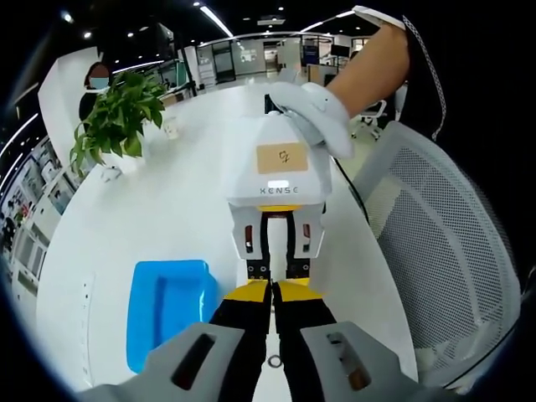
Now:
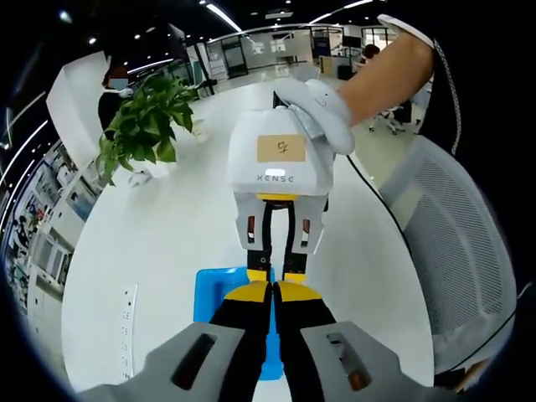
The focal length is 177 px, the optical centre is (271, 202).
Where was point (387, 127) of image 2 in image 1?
[370, 134]
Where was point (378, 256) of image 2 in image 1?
[344, 259]
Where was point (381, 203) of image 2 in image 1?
[351, 198]
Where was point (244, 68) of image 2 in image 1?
[233, 74]
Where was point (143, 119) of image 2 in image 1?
[113, 112]
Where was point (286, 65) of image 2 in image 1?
[274, 73]
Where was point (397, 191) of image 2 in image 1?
[371, 185]
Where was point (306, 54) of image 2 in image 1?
[295, 62]
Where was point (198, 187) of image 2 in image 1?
[159, 182]
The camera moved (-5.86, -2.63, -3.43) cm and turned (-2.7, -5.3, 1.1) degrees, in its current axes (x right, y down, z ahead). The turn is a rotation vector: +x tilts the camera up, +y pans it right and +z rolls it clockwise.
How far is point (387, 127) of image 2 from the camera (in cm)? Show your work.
Match in image 1: (370, 134)
Lens distortion: too large to triangulate
Depth by eye ≈ 185.0 cm
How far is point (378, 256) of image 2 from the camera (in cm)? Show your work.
Match in image 1: (344, 259)
Lens distortion: too large to triangulate
Depth by eye ≈ 25.9 cm
